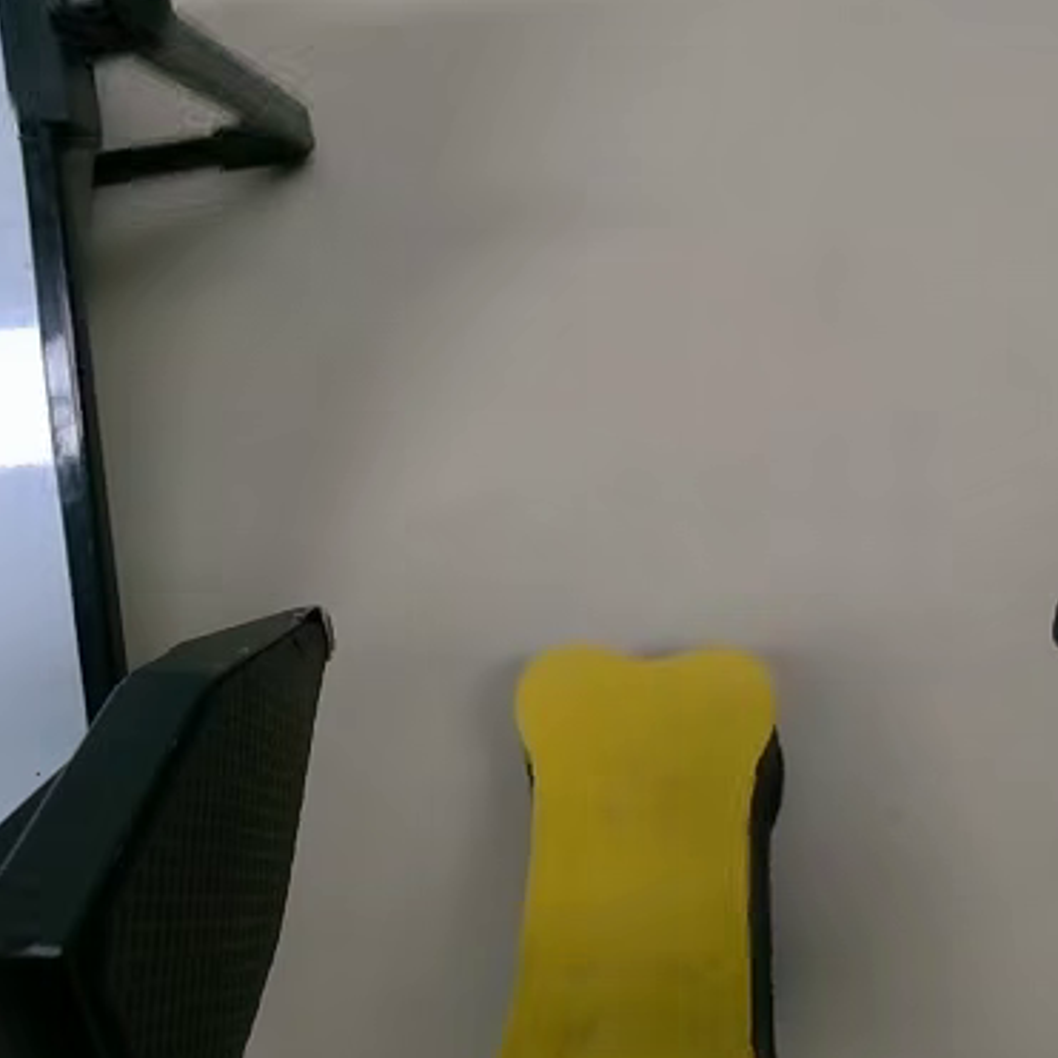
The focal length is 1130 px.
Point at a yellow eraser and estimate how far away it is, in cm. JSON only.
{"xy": [631, 933], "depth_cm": 14.7}
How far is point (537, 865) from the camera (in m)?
0.152
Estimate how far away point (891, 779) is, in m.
0.169
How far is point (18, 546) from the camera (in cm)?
16.7
